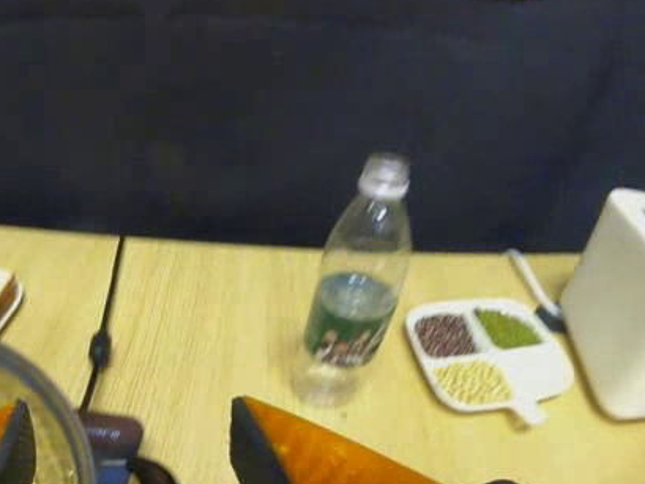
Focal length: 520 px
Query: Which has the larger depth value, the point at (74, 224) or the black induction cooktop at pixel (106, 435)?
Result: The point at (74, 224)
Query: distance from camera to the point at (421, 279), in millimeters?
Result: 634 millimeters
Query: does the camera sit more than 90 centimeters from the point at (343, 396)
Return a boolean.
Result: False
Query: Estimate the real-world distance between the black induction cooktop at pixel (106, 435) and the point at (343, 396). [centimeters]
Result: 20.1 centimeters
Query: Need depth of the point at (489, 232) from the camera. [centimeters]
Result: 80.4 centimeters
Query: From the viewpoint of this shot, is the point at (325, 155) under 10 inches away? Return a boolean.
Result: False
